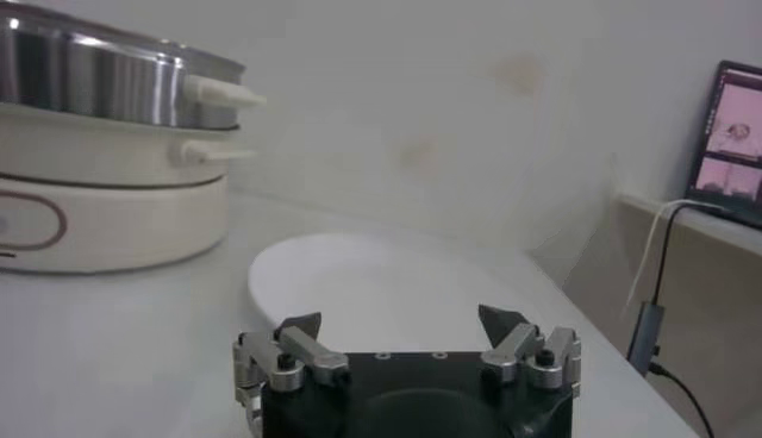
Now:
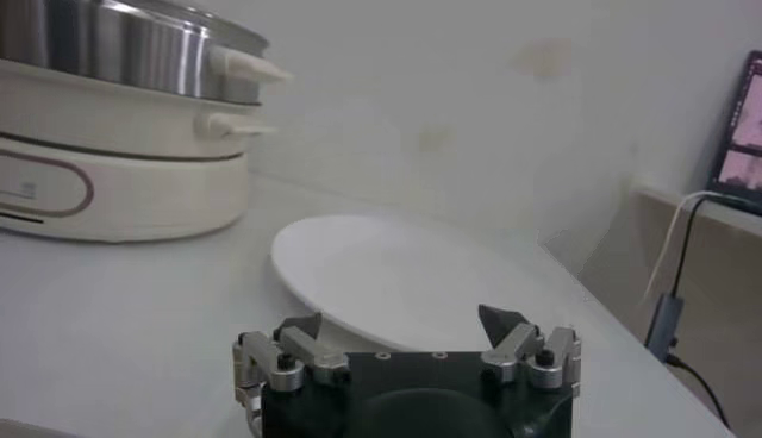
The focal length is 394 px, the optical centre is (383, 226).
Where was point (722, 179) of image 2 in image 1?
[699, 186]
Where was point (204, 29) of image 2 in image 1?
[177, 59]
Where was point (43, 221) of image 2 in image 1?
[15, 256]
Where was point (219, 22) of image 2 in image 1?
[192, 52]
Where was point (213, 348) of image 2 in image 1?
[188, 381]
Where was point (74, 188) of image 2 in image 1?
[46, 221]
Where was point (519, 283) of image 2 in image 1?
[501, 299]
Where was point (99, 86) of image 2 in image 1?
[71, 119]
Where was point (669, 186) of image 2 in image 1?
[648, 193]
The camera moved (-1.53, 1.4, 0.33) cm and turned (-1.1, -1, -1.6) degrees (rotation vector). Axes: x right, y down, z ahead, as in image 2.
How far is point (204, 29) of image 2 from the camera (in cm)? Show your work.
In image 1: (177, 59)
Lens distortion: small
With the camera's turn undone = (177, 59) rotated by (1.1, 1, 1.6) degrees = (189, 46)
Shift in y = 46 − 29 = 17 px
Pixels from centre = 46 − 226 = -180 px
Depth = (focal length × move down − pixels from centre × move ahead) ÷ shift = (394 × 1.4 − (-180) × 0.33) ÷ 17 = (551.6 − (-59.4)) ÷ 17 = 611 ÷ 17 = 35.9 cm
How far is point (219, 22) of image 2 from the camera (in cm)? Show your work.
In image 1: (192, 52)
Lens distortion: small
With the camera's turn undone = (192, 52) rotated by (1.1, 1, 1.6) degrees = (204, 39)
Shift in y = 39 − 22 = 17 px
Pixels from centre = 39 − 226 = -187 px
Depth = (focal length × move down − pixels from centre × move ahead) ÷ shift = (394 × 1.4 − (-187) × 0.33) ÷ 17 = (551.6 − (-61.71)) ÷ 17 = 613.31 ÷ 17 = 36.1 cm
